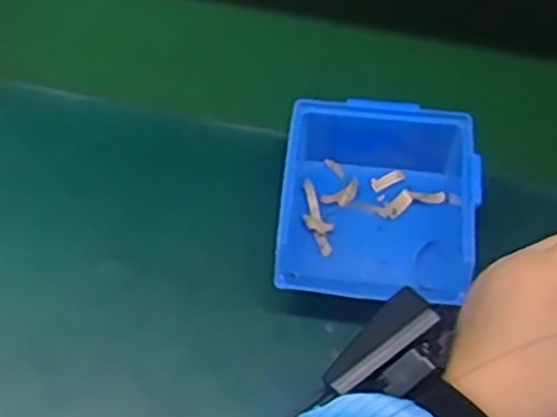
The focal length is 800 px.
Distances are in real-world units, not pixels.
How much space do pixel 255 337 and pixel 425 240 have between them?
5.34 inches

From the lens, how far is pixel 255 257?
0.560 m

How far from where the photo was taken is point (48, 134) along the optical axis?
0.629m

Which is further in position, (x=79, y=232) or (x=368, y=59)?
(x=368, y=59)

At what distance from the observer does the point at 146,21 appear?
0.675 metres

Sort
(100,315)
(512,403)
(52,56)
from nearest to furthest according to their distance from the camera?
1. (512,403)
2. (100,315)
3. (52,56)

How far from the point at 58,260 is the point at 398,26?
1.595ft

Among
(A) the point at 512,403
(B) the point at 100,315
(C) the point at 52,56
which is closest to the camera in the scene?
(A) the point at 512,403

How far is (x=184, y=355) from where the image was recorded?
52.9cm

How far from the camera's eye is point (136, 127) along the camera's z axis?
0.636 meters

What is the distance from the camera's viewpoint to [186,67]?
0.673 m

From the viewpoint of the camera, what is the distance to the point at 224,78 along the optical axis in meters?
0.666

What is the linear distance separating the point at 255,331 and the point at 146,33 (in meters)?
0.287

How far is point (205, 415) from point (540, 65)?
39.6 centimetres

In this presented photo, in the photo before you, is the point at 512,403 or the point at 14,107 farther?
the point at 14,107

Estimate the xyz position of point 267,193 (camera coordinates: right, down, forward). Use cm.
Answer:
(-0.8, -1.1, 57.9)

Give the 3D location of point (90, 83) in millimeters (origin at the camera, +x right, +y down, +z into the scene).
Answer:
(-162, -107, 689)

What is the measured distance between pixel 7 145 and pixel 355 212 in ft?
0.908

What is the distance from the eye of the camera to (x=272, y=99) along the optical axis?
66.3 centimetres

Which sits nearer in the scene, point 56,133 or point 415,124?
point 415,124

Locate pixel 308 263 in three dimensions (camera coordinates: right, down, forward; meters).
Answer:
(0.020, 0.038, 0.549)

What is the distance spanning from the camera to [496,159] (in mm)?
698

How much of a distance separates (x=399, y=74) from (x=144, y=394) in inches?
13.55
